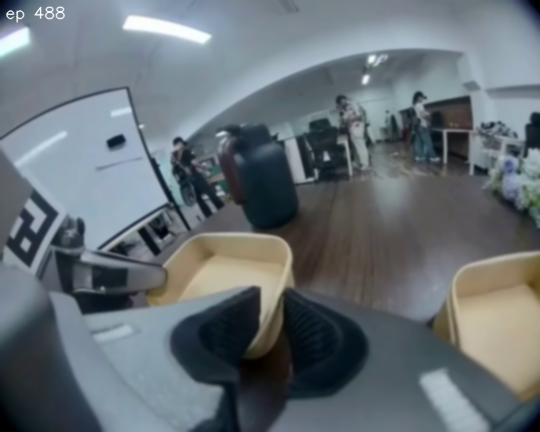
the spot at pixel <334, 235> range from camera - 23.1 cm
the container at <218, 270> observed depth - 17.2 cm
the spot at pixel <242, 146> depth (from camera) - 25.0 cm
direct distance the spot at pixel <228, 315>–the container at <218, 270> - 10.9 cm
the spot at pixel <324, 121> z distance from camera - 193.8 cm
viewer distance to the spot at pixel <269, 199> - 28.3 cm
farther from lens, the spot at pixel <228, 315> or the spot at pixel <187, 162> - the spot at pixel <187, 162>
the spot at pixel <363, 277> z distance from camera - 14.8 cm
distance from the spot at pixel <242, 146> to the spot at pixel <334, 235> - 22.6 cm
